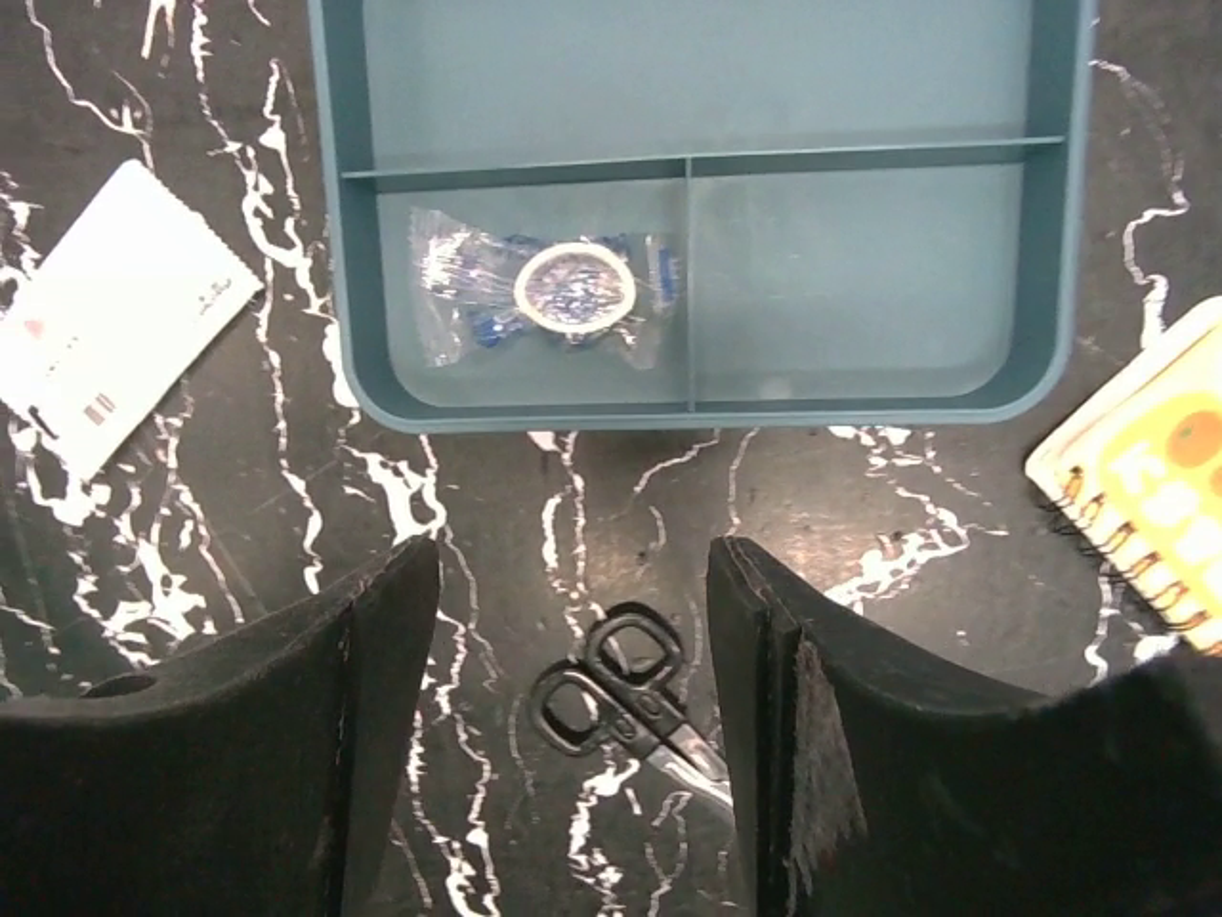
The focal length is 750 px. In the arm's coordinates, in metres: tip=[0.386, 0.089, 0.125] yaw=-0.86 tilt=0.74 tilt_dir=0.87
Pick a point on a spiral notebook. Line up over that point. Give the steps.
Spiral notebook: pixel (1131, 469)
Spot straight below the gripper: (627, 465)
Gap right in the image: about 0.159 m
Gap up in the image: about 0.003 m
Image right, in the arm's axes = (cos(yaw), sin(yaw)) = (cos(-0.86), sin(-0.86)) = (0.652, -0.758)
Image up, in the arm's axes = (-sin(yaw), cos(yaw)) = (0.758, 0.652)
Move = gap right * image right + gap up * image up = 0.159 * (0.652, -0.758) + 0.003 * (0.758, 0.652) = (0.106, -0.119) m
New position = tip + move = (0.386, 0.089) + (0.106, -0.119) = (0.492, -0.030) m
Distance to move = sqrt(0.106^2 + (-0.119)^2) = 0.159 m
Already lined up (within 0.02 m)? 0.159 >= 0.02, so no
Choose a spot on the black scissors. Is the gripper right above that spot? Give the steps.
Black scissors: pixel (638, 717)
Spot straight below the gripper: (627, 465)
Gap right in the image: about 0.004 m
Gap up in the image: about -0.093 m
Image right, in the arm's axes = (cos(yaw), sin(yaw)) = (cos(-0.86), sin(-0.86)) = (0.652, -0.758)
Image up, in the arm's axes = (-sin(yaw), cos(yaw)) = (0.758, 0.652)
Move = gap right * image right + gap up * image up = 0.004 * (0.652, -0.758) + (-0.093) * (0.758, 0.652) = (-0.068, -0.064) m
New position = tip + move = (0.386, 0.089) + (-0.068, -0.064) = (0.318, 0.025) m
Distance to move = sqrt((-0.068)^2 + (-0.064)^2) = 0.093 m
Lined up (within 0.02 m)? 0.093 >= 0.02, so no
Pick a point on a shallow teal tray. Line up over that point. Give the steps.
Shallow teal tray: pixel (860, 163)
Spot straight below the gripper: (627, 465)
Gap right in the image: about 0.071 m
Gap up in the image: about 0.097 m
Image right, in the arm's axes = (cos(yaw), sin(yaw)) = (cos(-0.86), sin(-0.86)) = (0.652, -0.758)
Image up, in the arm's axes = (-sin(yaw), cos(yaw)) = (0.758, 0.652)
Move = gap right * image right + gap up * image up = 0.071 * (0.652, -0.758) + 0.097 * (0.758, 0.652) = (0.120, 0.009) m
New position = tip + move = (0.386, 0.089) + (0.120, 0.009) = (0.506, 0.098) m
Distance to move = sqrt(0.120^2 + 0.009^2) = 0.120 m
Already lined up (within 0.02 m)? 0.120 >= 0.02, so no
